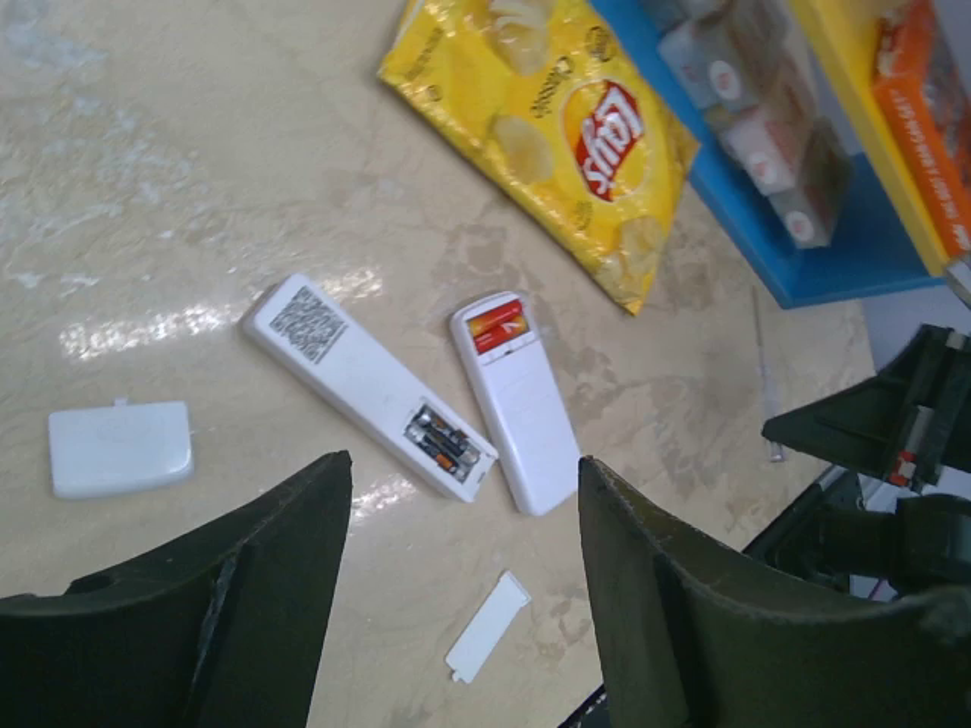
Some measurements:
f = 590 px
fingertips to the yellow chip bag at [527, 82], forward component along the approach axis only?
[A] 0.765 m
[B] 0.490 m
[C] 0.314 m

C

how far sideways is the yellow chip bag from the tool tip
[A] left 0.031 m
[B] right 0.031 m

B

